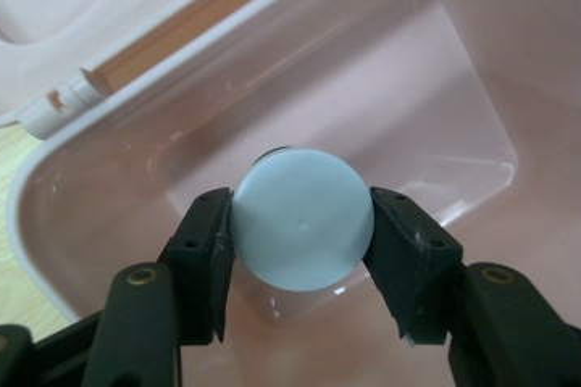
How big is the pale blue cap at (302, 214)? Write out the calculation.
True span ≈ 4.0 cm
Edge pixels: (302, 149), (302, 291)
Apparent span = 291 - 149 = 142 px
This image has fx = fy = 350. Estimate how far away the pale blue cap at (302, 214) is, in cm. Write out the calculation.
Distance = focal length · true span / apparent span = 350 · 4.0 / 142 = 9.9 cm
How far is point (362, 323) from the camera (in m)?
0.212
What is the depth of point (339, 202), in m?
0.095
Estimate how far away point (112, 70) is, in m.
0.093
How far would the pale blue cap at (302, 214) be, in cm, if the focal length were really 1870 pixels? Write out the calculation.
Distance = focal length · true span / apparent span = 1870 · 4.0 / 142 = 52.7 cm
